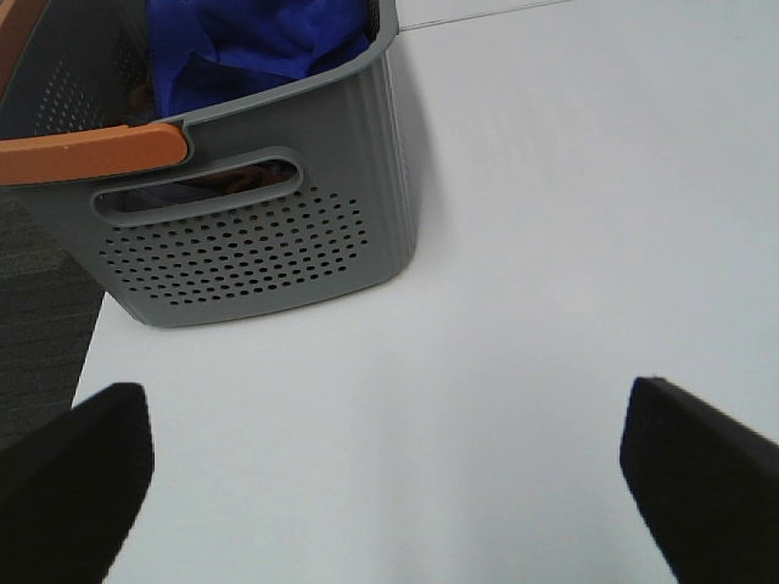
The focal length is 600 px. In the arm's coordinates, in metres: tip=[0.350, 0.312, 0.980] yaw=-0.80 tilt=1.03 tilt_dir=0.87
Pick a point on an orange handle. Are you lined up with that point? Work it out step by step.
Orange handle: at (97, 151)
Spot straight below the gripper: below the image
Error right in the image ~ -0.158 m
Error up in the image ~ 0.186 m
Image right, in the arm's axes = (cos(yaw), sin(yaw)) = (cos(-0.80), sin(-0.80)) = (0.697, -0.717)
Image up, in the arm's axes = (-sin(yaw), cos(yaw)) = (0.717, 0.697)
Move = error right * image right + error up * image up = -0.158 * (0.697, -0.717) + 0.186 * (0.717, 0.697) = (0.023, 0.243) m
Target = tip + move = (0.350, 0.312) + (0.023, 0.243) = (0.373, 0.555) m
Distance to move = sqrt(0.023**2 + 0.243**2) = 0.244 m
Lined up (within 0.02 m)? 0.244 >= 0.02, so no
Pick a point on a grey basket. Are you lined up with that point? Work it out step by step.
Grey basket: at (242, 254)
Spot straight below the gripper: below the image
Error right in the image ~ -0.122 m
Error up in the image ~ 0.200 m
Image right, in the arm's axes = (cos(yaw), sin(yaw)) = (cos(-0.80), sin(-0.80)) = (0.697, -0.717)
Image up, in the arm's axes = (-sin(yaw), cos(yaw)) = (0.717, 0.697)
Move = error right * image right + error up * image up = -0.122 * (0.697, -0.717) + 0.200 * (0.717, 0.697) = (0.058, 0.227) m
Target = tip + move = (0.350, 0.312) + (0.058, 0.227) = (0.408, 0.539) m
Distance to move = sqrt(0.058**2 + 0.227**2) = 0.234 m
Lined up (within 0.02 m)? 0.234 >= 0.02, so no
